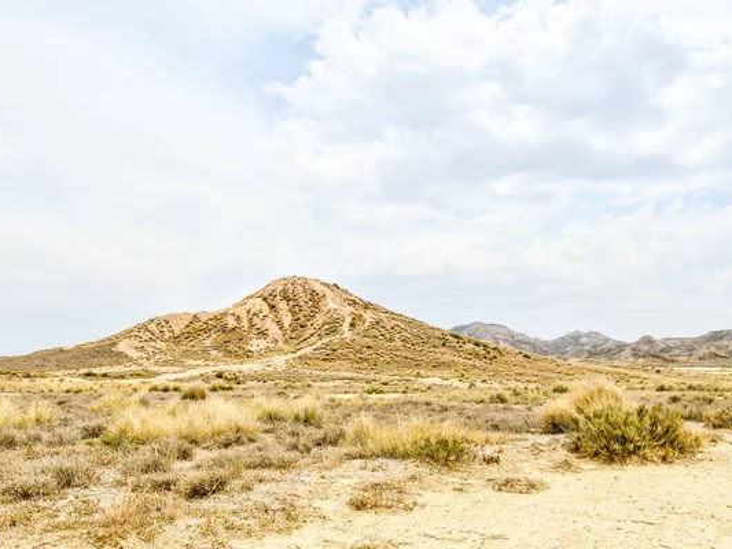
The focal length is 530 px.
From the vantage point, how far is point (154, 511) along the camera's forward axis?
6.79 m

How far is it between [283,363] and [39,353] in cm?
4164

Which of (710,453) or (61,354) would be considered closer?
(710,453)

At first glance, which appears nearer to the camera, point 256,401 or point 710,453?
point 710,453

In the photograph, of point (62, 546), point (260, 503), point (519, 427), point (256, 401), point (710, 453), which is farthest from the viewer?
point (256, 401)

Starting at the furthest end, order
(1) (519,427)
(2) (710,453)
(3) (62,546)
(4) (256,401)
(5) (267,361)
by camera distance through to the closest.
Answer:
1. (5) (267,361)
2. (4) (256,401)
3. (1) (519,427)
4. (2) (710,453)
5. (3) (62,546)

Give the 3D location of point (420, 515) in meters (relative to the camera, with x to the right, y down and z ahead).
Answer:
(0.72, 3.18, 7.04)

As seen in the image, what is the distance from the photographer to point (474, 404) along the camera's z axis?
20.3 metres

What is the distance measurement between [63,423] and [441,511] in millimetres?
11187

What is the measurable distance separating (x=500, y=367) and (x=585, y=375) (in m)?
9.37

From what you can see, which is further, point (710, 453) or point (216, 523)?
point (710, 453)

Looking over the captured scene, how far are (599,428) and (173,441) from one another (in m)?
8.62

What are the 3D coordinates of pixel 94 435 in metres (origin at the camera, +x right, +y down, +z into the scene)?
(-6.38, 3.80, 12.27)

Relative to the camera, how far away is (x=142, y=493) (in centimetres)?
761

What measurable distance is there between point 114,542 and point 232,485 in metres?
2.44

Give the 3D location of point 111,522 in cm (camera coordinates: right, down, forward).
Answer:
(-308, 301, 634)

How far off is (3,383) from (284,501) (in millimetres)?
33978

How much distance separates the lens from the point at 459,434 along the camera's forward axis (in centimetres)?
1073

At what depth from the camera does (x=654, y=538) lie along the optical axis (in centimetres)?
617

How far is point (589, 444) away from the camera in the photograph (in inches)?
422

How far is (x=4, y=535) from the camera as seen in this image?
19.8 feet

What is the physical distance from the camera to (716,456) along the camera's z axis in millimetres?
10682

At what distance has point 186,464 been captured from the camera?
9.84 meters
